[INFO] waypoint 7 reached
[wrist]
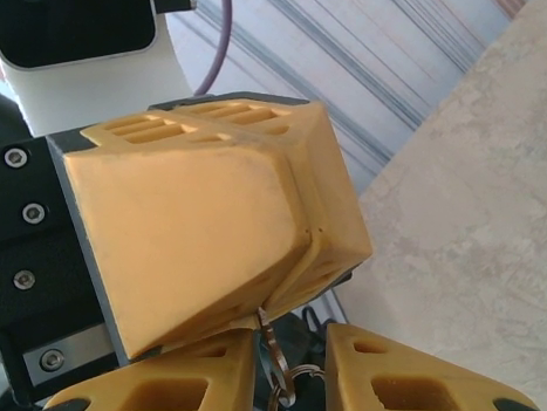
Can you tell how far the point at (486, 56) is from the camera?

61.3 cm

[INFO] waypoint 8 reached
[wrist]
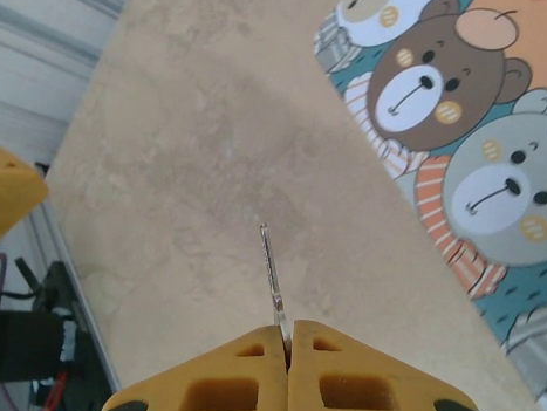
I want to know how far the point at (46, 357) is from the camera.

42.3 cm

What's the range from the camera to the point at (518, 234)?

12.5 cm

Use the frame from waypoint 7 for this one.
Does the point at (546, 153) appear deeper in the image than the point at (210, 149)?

yep

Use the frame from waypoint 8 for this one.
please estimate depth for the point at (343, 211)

26.1 cm

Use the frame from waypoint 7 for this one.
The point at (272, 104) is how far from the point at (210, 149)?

3.4 cm

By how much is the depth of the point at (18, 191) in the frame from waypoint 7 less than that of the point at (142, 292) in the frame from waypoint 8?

27.9 cm

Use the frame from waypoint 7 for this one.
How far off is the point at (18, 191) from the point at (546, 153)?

47.3 cm

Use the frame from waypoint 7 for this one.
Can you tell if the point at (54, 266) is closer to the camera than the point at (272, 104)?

nope

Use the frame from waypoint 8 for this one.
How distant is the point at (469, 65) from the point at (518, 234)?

5.7 cm

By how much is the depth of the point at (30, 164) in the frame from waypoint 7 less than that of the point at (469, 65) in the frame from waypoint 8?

2.7 cm

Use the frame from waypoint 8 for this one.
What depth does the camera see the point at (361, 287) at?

24.3 cm

